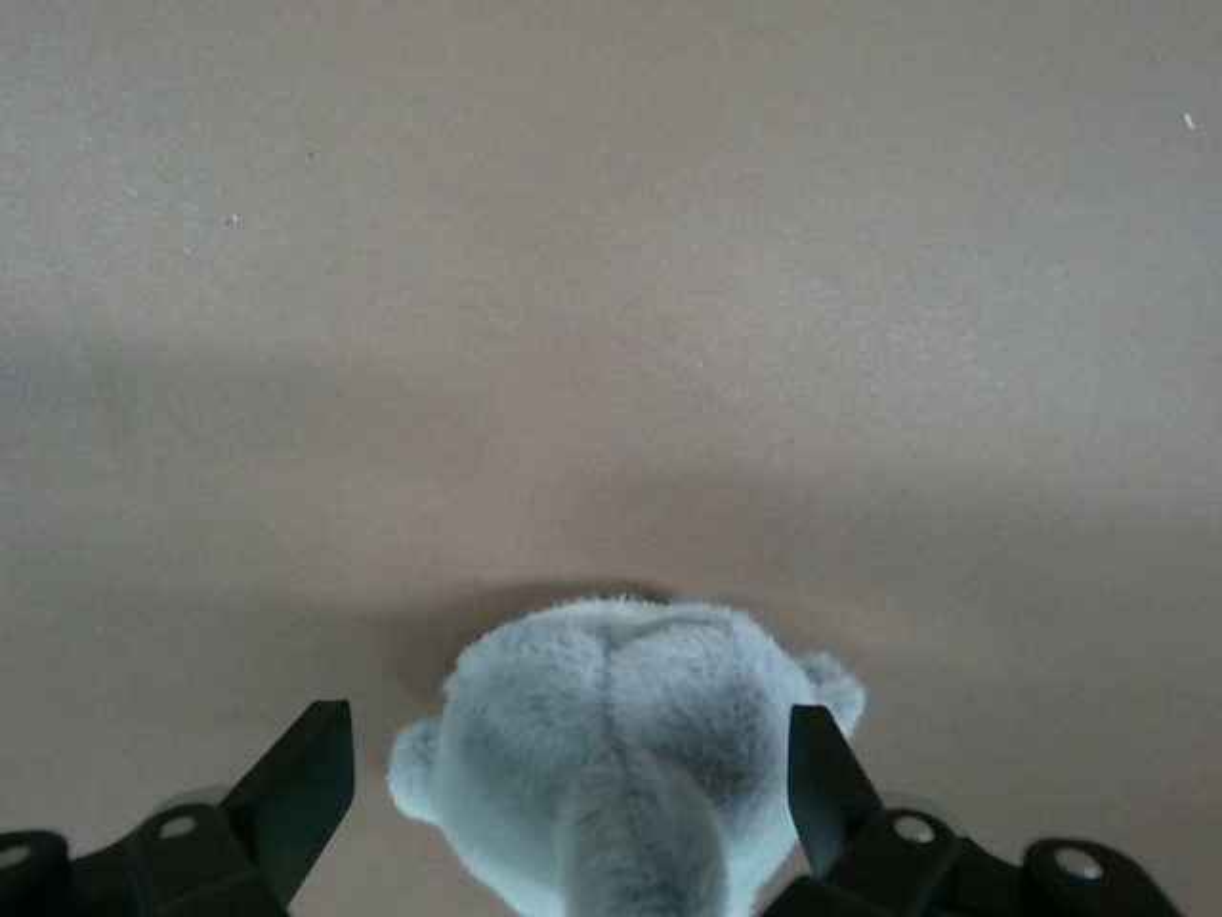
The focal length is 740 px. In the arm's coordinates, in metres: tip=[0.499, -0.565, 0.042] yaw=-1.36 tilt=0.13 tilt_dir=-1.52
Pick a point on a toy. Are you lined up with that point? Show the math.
Toy: pixel (600, 765)
Going straight down, the gripper lands at: (570, 746)
Error right in the picture ≈ 0.005 m
Error up in the picture ≈ 0.008 m (as if seen from straight overhead; perspective puts the point's pixel below the landing spot)
Picture right, in the arm's axes = (cos(yaw), sin(yaw)) = (cos(-1.36), sin(-1.36)) = (0.209, -0.978)
Picture up, in the arm's axes = (-sin(yaw), cos(yaw)) = (0.978, 0.209)
Move = error right × picture right + error up × picture up = 0.005 × (0.209, -0.978) + 0.008 × (0.978, 0.209) = (0.009, -0.003) m
Goal = tip + move = (0.499, -0.565) + (0.009, -0.003) = (0.508, -0.568) m
Length of the move = √(0.009² + (-0.003)²) = 0.009 m
Lined up (within 0.02 m)? 0.009 < 0.02, so yes
